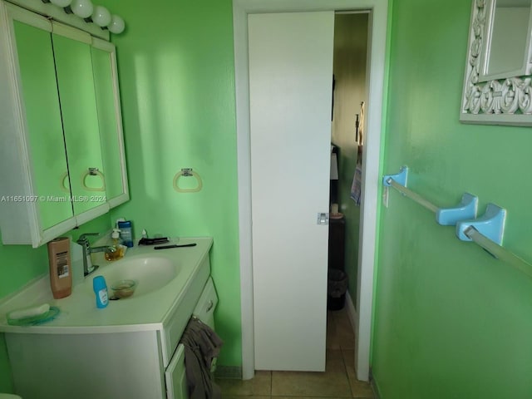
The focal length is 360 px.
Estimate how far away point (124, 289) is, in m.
1.654
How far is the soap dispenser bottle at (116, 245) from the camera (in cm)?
179.8
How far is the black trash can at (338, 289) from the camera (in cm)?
296.1
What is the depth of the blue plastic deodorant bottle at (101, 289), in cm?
134.6
